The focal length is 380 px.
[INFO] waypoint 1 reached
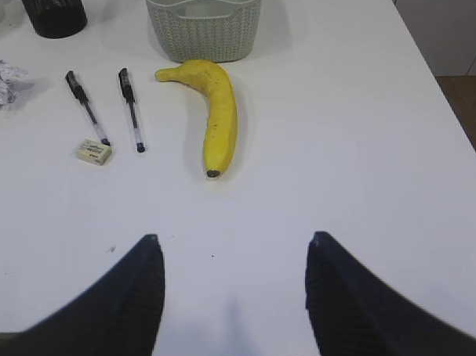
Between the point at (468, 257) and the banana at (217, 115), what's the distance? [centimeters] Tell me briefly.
28.1 cm

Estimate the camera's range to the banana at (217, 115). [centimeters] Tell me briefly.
Approximately 42.2 cm.

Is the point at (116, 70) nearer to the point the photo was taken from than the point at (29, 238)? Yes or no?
No.

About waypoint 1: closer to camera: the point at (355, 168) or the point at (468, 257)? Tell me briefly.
The closer one is the point at (468, 257).

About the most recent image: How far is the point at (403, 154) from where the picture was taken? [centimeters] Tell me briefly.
It's roughly 43.5 cm from the lens.

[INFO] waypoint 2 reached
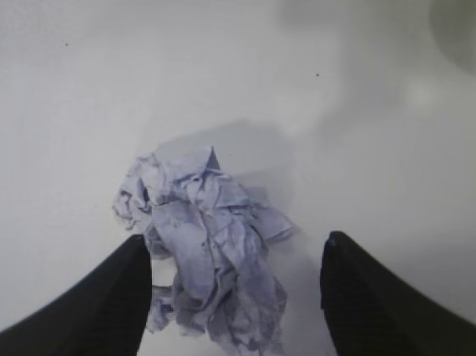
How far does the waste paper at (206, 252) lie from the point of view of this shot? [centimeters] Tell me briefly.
Depth: 11.9 cm.

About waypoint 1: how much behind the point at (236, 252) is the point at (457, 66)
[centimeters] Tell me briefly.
Just about 116.4 cm.

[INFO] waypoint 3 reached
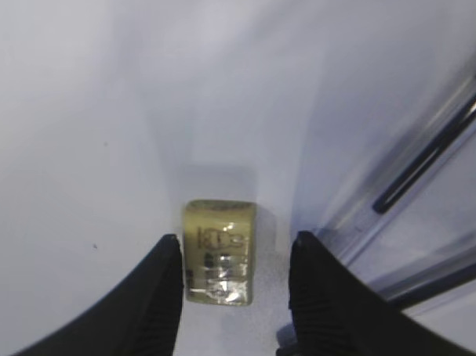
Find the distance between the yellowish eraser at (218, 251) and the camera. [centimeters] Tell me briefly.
Somewhere near 11.9 cm.

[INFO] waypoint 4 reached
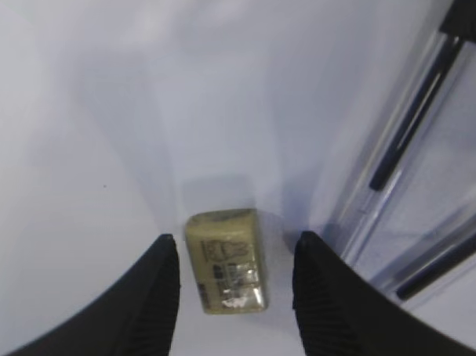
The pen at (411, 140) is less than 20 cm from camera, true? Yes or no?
Yes.

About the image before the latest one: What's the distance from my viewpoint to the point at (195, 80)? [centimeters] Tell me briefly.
Looks like 11.0 cm.

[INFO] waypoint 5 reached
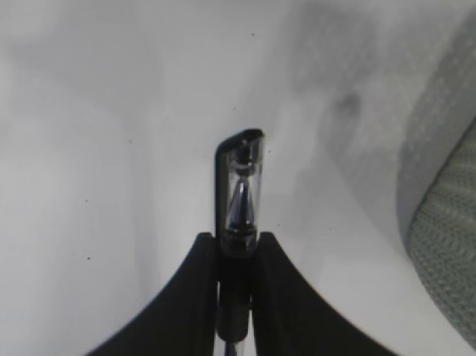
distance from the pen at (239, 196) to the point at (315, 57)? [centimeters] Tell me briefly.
About 9.6 cm.

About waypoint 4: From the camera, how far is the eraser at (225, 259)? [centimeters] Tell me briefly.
The depth is 12.0 cm.

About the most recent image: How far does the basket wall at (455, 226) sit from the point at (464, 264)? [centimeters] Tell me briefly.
About 1.8 cm, straight-line.

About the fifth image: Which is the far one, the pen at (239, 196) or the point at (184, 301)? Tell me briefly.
The farther one is the pen at (239, 196).

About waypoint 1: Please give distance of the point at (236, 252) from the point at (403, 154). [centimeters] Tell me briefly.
22.2 cm

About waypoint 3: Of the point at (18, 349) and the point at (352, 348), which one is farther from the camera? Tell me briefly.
That's the point at (18, 349).

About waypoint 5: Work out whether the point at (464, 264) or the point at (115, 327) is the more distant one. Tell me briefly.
The point at (115, 327), I'd say.

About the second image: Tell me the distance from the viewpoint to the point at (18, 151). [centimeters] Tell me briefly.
17.1 cm.

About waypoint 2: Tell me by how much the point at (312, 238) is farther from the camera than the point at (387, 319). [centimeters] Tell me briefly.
The point at (312, 238) is farther by 9.6 cm.

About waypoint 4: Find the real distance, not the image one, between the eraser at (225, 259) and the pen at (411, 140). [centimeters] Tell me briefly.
Approximately 6.5 cm.

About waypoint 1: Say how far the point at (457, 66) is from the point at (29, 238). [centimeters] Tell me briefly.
They're about 165.4 cm apart.

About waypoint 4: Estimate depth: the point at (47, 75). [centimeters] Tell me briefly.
Close to 11.4 cm.

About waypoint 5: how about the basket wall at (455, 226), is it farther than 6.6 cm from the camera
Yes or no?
Yes.

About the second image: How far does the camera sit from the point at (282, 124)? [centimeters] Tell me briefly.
It's roughly 17.1 cm from the lens.

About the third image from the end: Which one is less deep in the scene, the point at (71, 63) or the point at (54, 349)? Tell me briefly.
That's the point at (54, 349).

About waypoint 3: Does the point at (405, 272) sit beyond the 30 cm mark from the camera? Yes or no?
No.

